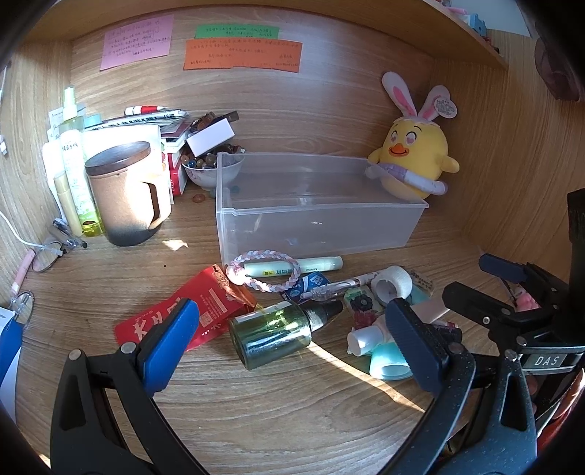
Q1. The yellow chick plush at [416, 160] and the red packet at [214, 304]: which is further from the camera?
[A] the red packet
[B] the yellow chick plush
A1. [B]

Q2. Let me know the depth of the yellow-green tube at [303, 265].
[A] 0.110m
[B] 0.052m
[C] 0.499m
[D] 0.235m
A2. [D]

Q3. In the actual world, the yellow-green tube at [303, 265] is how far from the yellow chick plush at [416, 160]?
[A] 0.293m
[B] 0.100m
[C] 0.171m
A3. [A]

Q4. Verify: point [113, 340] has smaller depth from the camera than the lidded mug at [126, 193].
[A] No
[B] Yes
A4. [B]

